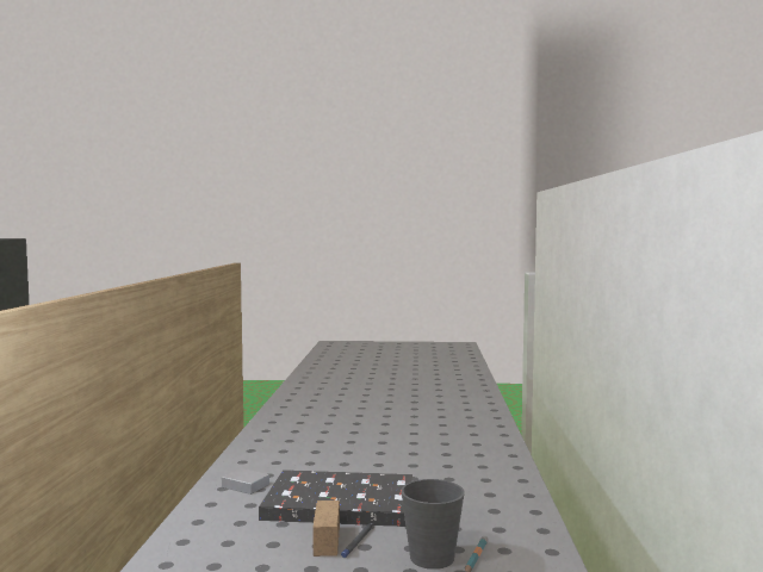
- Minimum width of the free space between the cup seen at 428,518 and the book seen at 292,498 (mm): 59 mm
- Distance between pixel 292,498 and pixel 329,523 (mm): 137 mm
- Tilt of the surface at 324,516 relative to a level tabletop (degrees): 0 degrees
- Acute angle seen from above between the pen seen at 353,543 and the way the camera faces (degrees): 21 degrees
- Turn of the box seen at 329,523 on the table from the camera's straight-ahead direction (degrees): 2 degrees
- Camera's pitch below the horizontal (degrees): 5 degrees
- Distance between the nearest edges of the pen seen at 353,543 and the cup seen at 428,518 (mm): 68 mm
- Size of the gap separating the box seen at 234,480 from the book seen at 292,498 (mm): 18 mm
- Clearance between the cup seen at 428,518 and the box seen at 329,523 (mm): 83 mm
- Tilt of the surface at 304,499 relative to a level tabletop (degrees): 0 degrees
